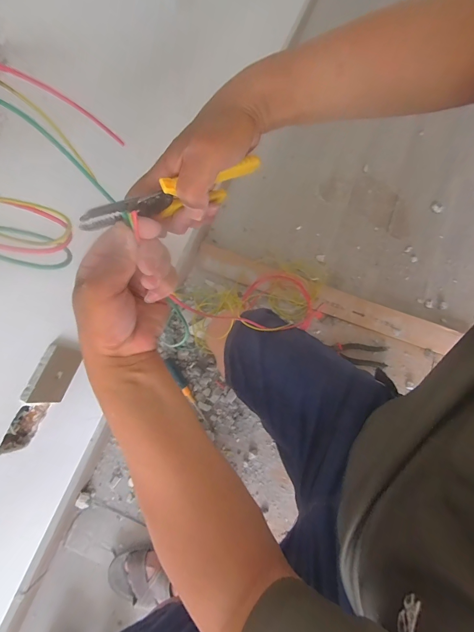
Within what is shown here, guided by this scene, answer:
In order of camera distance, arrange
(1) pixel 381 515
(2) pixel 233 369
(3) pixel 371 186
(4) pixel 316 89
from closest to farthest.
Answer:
(4) pixel 316 89 < (1) pixel 381 515 < (2) pixel 233 369 < (3) pixel 371 186

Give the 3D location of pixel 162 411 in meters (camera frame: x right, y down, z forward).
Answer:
(-0.064, 0.082, 0.267)

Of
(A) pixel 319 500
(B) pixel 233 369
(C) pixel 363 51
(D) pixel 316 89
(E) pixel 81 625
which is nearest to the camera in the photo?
(C) pixel 363 51

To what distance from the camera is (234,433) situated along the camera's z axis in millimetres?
782

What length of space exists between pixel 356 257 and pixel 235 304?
0.39m

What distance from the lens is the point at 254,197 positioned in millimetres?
928

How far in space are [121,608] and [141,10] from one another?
1186 millimetres

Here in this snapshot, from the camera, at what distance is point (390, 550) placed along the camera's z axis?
24.6 centimetres

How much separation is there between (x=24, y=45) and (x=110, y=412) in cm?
32.3

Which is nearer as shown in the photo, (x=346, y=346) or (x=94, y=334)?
(x=94, y=334)

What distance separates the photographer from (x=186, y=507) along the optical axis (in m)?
0.24

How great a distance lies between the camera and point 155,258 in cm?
26.0

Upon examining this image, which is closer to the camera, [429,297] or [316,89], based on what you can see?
[316,89]

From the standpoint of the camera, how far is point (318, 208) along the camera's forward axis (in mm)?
936

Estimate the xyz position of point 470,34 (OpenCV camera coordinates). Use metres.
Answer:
(0.173, -0.208, 0.229)

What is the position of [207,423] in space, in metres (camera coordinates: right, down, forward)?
(-0.075, 0.270, 0.778)

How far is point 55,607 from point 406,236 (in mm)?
1298

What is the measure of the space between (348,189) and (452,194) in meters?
0.30

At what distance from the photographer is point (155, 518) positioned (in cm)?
24.2

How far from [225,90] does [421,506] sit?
14.13 inches

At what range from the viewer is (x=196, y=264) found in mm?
863

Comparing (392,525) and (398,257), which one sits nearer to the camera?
(392,525)

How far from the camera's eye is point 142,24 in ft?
1.67
